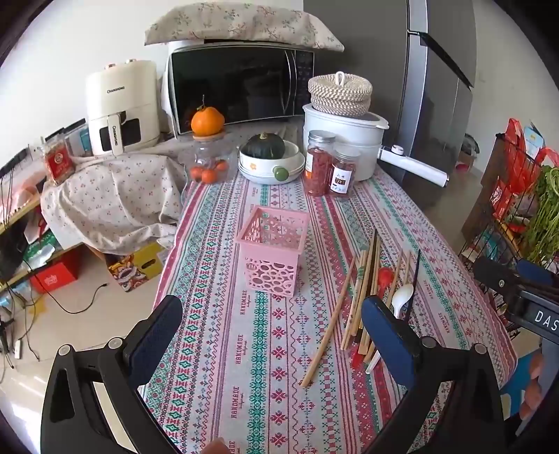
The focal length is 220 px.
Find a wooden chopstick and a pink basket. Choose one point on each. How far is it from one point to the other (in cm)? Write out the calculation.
Wooden chopstick: at (313, 366), depth ≈ 21.9 cm
Pink basket: at (272, 237), depth ≈ 32.2 cm
Offset in the image plane ≈ 16.1 cm
Depth offset = 32.2 - 21.9 = 10.3 cm
Distance = √(offset in the image plane² + depth offset²) = √(16.1² + 10.3²) = 19.1 cm
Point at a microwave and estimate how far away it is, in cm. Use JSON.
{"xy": [249, 81], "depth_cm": 50.5}
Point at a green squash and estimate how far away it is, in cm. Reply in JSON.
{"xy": [265, 145], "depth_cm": 48.2}
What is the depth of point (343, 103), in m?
0.40
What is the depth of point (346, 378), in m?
0.21
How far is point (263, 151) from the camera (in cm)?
48.2
